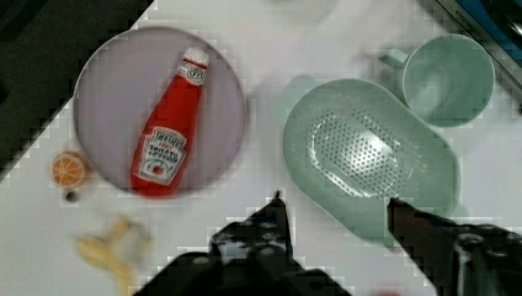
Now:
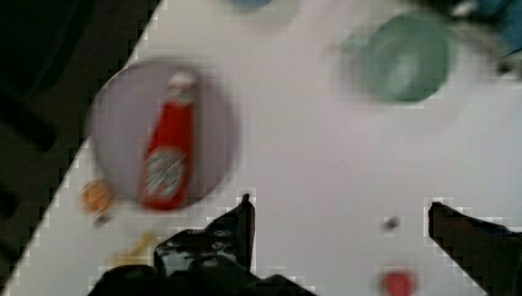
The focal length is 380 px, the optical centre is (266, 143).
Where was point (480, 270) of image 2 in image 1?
on the gripper
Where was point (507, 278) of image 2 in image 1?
on the gripper
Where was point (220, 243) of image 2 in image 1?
on the gripper
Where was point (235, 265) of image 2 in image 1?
on the gripper
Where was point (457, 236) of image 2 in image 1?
on the gripper
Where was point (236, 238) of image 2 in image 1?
on the gripper
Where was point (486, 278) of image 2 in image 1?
on the gripper
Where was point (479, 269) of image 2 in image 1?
on the gripper
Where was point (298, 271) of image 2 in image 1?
hidden
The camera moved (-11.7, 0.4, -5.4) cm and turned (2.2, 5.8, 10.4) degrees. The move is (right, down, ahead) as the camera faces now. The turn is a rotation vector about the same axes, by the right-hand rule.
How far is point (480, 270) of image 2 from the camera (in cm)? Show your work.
Match in image 1: it moves with the camera, so can't triangulate
Depth by eye ~ 13.4 cm
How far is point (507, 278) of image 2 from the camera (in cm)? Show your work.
Match in image 1: it moves with the camera, so can't triangulate
Depth by eye ~ 11.8 cm
